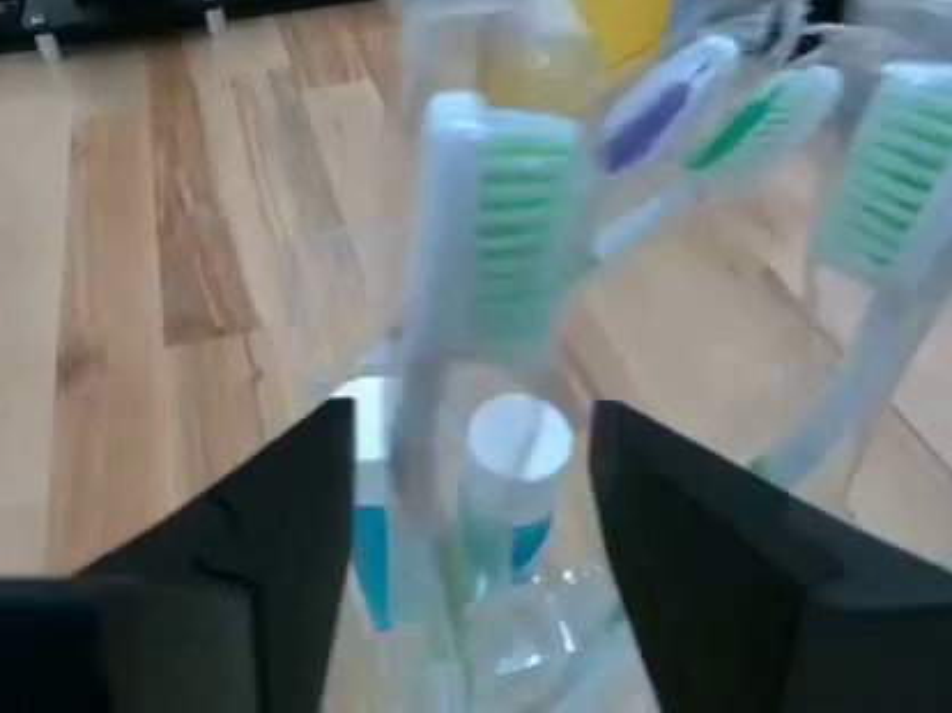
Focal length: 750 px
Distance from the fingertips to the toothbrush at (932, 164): 0.07 metres.
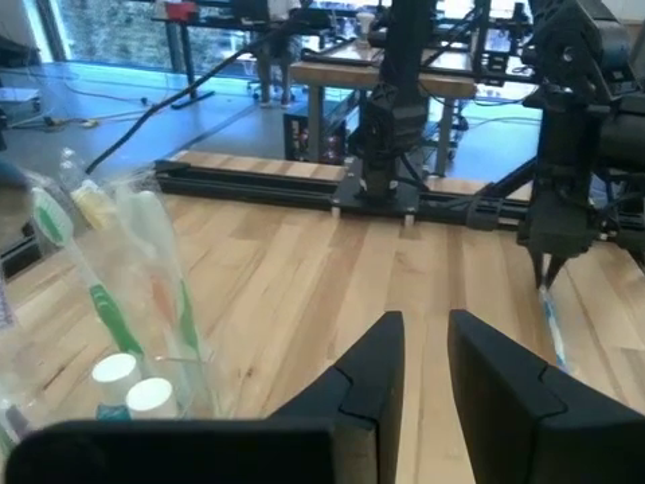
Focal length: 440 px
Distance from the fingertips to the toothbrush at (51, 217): 0.23 metres.
